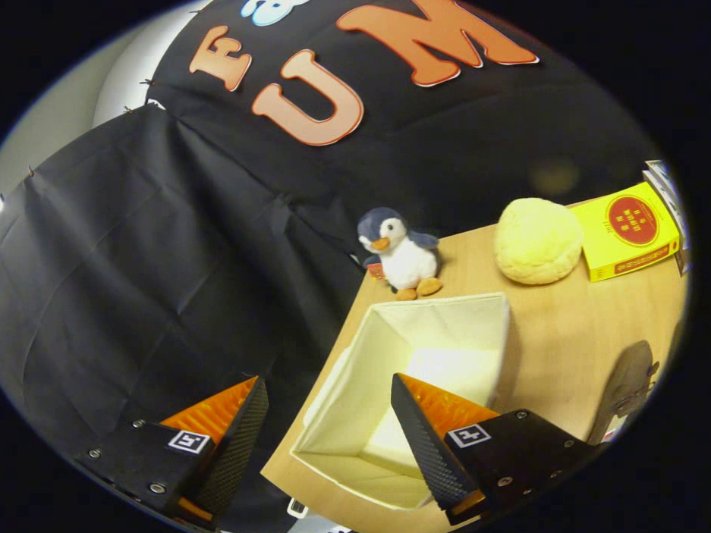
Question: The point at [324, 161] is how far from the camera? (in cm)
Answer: 69.4 cm

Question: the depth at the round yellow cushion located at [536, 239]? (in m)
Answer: 0.298 m

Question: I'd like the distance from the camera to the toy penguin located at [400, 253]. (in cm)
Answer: 49.5 cm

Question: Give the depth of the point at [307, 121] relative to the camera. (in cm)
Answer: 57.1 cm

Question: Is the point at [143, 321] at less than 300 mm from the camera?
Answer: No

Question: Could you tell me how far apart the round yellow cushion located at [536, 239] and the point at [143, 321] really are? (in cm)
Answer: 92.5 cm

